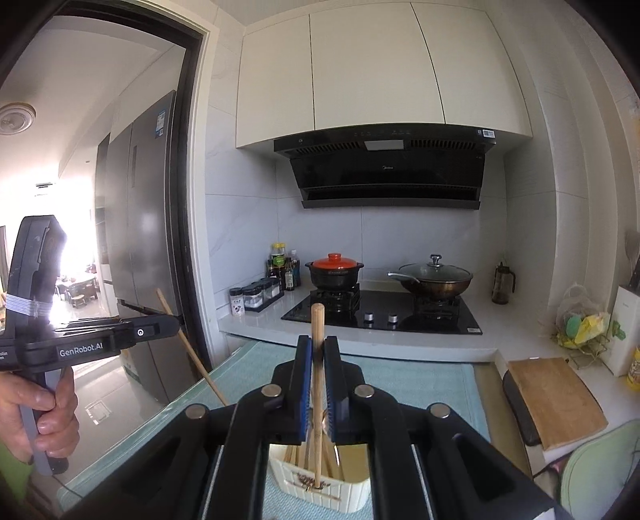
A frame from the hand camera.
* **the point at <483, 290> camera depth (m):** 1.056
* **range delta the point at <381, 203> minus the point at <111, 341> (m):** 0.975
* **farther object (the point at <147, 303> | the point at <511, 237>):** point at <147, 303>
